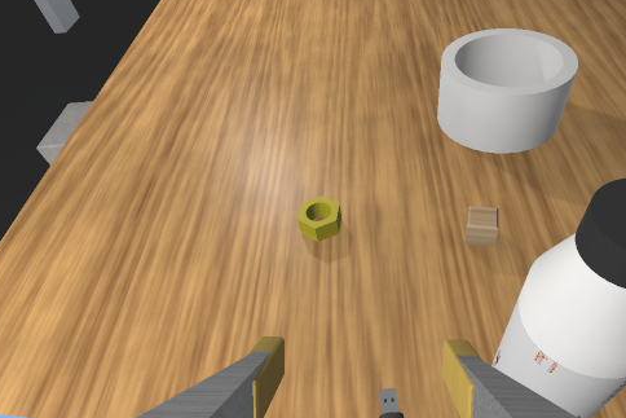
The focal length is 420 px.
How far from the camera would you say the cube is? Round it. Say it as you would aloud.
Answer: Twenty-five centimetres
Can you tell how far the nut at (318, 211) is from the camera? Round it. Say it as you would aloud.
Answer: Twenty-nine centimetres
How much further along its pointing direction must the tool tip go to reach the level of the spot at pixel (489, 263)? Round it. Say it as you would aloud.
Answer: Thirteen centimetres
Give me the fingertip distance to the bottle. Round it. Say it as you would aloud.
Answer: Seven centimetres
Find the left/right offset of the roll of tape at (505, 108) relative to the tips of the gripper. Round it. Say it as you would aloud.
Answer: Right: ten centimetres
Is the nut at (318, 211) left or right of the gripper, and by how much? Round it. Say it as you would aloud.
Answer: Left: three centimetres
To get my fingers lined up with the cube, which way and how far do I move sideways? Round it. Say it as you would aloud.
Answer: Right: seven centimetres
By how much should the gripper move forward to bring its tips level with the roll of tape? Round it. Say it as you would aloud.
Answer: Seventeen centimetres
